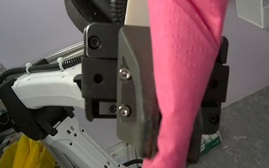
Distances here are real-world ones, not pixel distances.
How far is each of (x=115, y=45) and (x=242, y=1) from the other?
615 millimetres

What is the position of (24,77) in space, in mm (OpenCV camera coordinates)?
(-184, -12, 420)

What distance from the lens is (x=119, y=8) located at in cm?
16.6

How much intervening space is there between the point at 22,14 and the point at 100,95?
1.971 ft

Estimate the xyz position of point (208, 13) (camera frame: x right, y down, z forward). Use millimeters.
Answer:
(22, -19, 59)

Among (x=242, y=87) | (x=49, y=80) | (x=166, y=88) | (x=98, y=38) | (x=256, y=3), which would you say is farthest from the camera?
(x=242, y=87)

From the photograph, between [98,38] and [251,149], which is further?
[251,149]

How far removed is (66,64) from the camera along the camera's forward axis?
0.37 m

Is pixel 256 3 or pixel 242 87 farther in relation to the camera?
pixel 242 87

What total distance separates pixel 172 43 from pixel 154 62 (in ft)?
0.03

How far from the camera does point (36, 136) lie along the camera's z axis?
44.5cm

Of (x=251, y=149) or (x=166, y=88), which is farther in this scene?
(x=251, y=149)

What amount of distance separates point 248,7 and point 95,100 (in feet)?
1.96

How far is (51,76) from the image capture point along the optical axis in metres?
0.38

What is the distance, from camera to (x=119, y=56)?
13.2 cm

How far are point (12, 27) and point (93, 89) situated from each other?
615 mm

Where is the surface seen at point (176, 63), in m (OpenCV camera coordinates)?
(0.013, -0.006, 0.063)

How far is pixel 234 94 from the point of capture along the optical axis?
79.6cm

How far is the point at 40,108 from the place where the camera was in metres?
0.43

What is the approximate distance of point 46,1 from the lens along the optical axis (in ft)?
2.12

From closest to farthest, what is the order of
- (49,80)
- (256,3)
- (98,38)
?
(98,38) → (49,80) → (256,3)

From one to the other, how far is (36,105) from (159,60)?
38.4cm

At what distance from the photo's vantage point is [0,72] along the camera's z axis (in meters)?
0.70
